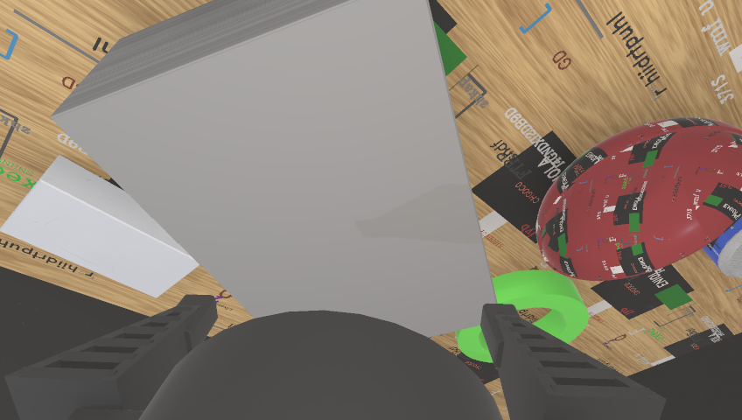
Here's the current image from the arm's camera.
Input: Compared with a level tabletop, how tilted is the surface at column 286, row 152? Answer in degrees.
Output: ~0 degrees.
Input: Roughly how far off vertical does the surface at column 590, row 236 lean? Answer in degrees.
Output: ~60 degrees.
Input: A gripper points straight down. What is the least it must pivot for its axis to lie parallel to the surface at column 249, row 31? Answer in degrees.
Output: ~0 degrees.
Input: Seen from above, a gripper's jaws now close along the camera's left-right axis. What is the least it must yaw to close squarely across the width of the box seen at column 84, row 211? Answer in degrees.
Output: ~36 degrees.
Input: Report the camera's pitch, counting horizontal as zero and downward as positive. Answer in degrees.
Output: ~46 degrees.
